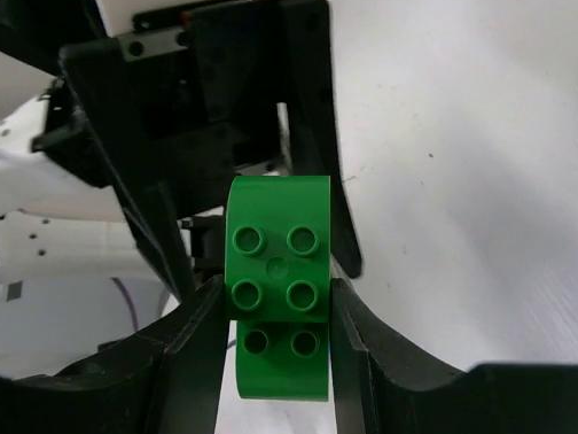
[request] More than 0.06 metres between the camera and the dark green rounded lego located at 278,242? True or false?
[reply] true
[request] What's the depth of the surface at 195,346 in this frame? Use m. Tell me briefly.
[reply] From the lens, the surface at 195,346 is about 0.095 metres away.
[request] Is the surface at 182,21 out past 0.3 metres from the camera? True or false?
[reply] false
